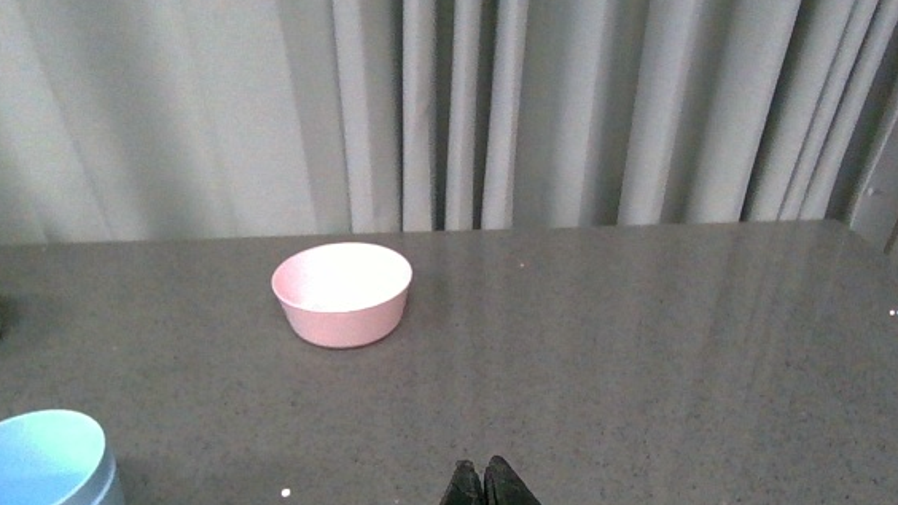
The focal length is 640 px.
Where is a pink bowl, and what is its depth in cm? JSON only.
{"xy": [341, 293], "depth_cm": 58.7}
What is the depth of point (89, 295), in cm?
60.9
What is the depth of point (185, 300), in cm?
59.7
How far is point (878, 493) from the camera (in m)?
0.388
